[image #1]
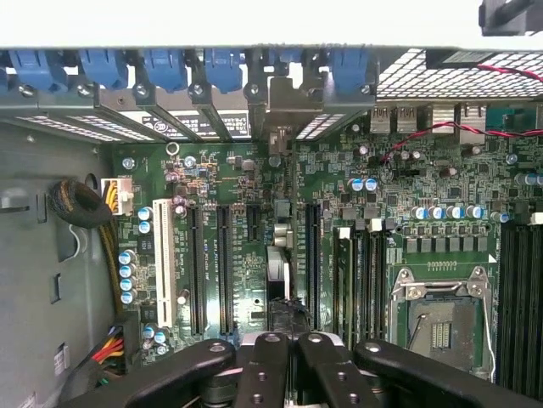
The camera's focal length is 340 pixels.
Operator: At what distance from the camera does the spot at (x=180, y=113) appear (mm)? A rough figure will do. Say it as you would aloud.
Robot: One hundred forty-one millimetres
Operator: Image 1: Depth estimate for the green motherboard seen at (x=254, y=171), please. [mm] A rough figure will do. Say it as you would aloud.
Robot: Two hundred thirty-one millimetres
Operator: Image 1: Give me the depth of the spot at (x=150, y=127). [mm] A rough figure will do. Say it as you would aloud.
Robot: One hundred seventy millimetres
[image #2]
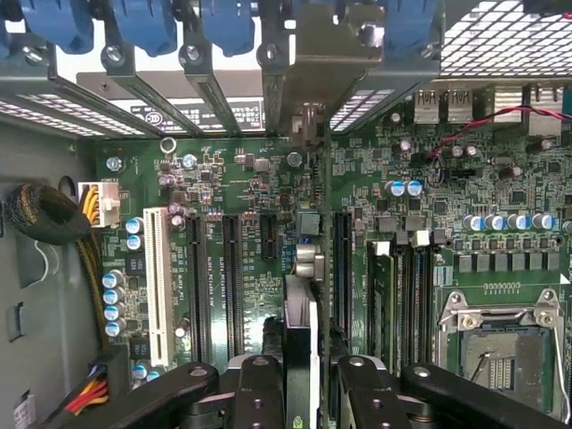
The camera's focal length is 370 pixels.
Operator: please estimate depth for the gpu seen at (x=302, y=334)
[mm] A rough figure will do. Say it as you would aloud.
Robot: One hundred twenty-five millimetres
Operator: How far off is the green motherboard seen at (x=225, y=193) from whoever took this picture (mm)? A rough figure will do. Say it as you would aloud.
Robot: Two hundred four millimetres
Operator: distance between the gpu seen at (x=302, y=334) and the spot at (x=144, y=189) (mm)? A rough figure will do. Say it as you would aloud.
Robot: One hundred twenty-six millimetres
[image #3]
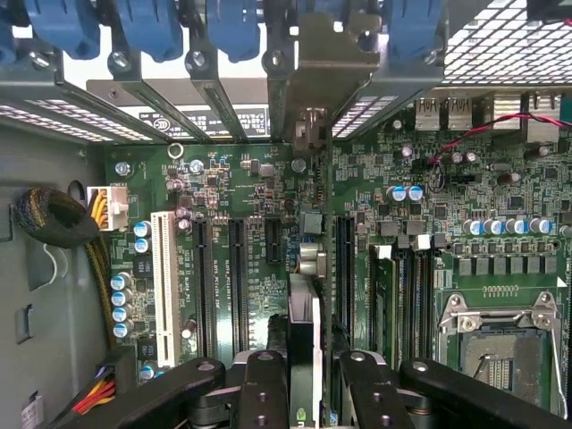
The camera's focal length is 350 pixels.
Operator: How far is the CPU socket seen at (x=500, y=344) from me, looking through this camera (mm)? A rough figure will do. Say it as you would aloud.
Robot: Two hundred ten millimetres
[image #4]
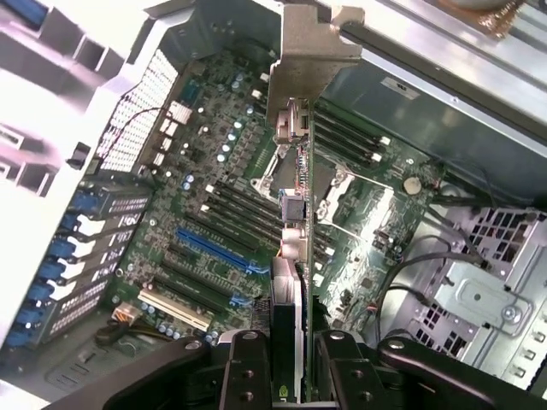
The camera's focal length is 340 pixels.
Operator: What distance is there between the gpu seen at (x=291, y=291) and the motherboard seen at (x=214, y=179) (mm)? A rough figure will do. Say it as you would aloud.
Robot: Two hundred sixty-eight millimetres
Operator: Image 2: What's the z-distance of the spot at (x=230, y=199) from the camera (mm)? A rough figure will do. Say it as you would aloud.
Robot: Two hundred five millimetres
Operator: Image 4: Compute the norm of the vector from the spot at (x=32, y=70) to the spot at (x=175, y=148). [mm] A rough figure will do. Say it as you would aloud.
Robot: One hundred fifty-seven millimetres
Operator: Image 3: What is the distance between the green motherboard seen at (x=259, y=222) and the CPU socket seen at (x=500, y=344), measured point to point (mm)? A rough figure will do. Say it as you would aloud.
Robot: One hundred sixty-three millimetres
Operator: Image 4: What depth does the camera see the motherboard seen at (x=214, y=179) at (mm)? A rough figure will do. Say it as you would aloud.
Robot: Three hundred seventy-eight millimetres
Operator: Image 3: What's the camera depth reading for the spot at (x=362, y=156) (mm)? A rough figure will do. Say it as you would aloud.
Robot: Two hundred two millimetres
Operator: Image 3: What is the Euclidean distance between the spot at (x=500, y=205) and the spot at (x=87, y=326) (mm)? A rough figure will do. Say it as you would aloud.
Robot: Two hundred forty-four millimetres
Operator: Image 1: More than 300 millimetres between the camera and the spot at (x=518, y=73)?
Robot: No
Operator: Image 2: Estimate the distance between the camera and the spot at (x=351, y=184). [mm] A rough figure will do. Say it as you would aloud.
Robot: Two hundred seven millimetres
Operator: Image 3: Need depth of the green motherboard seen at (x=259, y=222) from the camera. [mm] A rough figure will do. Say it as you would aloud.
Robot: Two hundred three millimetres
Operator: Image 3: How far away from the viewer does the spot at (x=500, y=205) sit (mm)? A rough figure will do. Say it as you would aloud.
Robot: Two hundred six millimetres
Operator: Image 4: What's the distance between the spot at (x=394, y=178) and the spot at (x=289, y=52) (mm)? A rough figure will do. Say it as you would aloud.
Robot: Three hundred ten millimetres
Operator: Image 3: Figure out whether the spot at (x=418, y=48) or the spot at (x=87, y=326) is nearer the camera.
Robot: The spot at (x=418, y=48)
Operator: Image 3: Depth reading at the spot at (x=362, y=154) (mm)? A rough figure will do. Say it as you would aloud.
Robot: Two hundred two millimetres
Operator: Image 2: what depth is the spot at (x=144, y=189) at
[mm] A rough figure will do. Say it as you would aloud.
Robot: Two hundred two millimetres
